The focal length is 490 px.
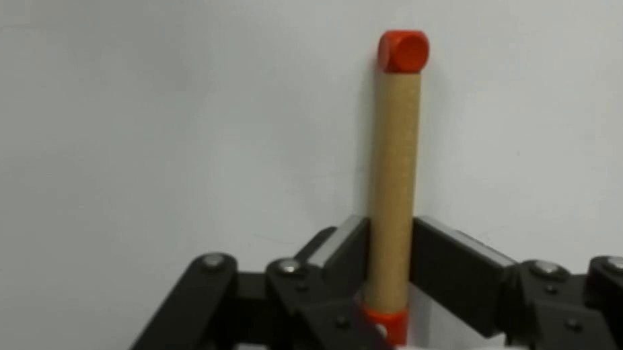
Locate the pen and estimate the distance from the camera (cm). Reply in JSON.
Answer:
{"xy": [396, 170], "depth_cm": 14.7}

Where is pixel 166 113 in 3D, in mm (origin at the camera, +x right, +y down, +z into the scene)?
(-44, -19, 150)

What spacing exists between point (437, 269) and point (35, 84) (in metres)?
0.131

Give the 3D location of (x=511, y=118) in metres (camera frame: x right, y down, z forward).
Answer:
(0.062, -0.017, 0.155)

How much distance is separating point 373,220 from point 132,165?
78 millimetres

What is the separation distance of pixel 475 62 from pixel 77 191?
13.0 centimetres

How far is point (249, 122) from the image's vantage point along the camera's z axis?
0.497 ft

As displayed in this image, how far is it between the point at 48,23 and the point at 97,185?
50 mm

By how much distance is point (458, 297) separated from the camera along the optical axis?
0.384ft

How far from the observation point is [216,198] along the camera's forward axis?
15.8 centimetres

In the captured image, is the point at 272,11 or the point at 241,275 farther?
the point at 272,11

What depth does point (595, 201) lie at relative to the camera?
164mm

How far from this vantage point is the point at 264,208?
0.160 metres

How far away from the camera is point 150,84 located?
0.147 meters

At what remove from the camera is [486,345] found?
10.1 centimetres

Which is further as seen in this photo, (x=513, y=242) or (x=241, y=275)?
(x=513, y=242)

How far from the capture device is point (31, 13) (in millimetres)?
140
